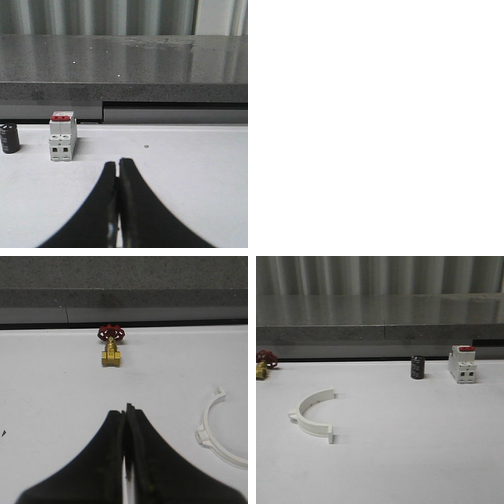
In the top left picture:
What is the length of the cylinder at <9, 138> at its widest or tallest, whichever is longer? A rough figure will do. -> 2 in
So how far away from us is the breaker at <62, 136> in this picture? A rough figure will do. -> 18 in
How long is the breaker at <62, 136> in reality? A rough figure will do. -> 3 in
